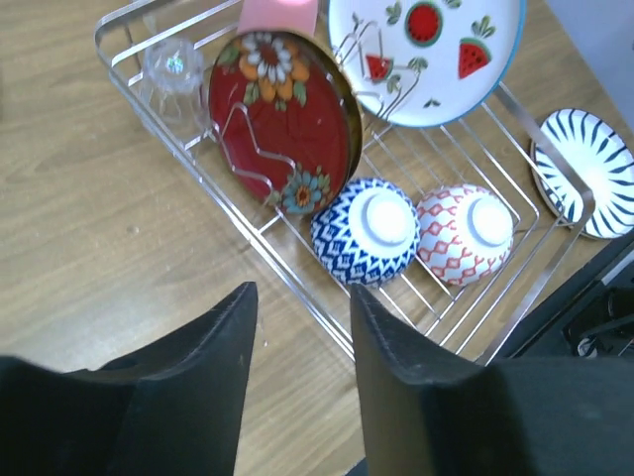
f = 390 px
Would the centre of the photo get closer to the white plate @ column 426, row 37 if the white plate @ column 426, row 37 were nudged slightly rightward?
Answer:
no
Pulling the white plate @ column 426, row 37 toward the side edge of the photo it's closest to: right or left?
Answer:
right
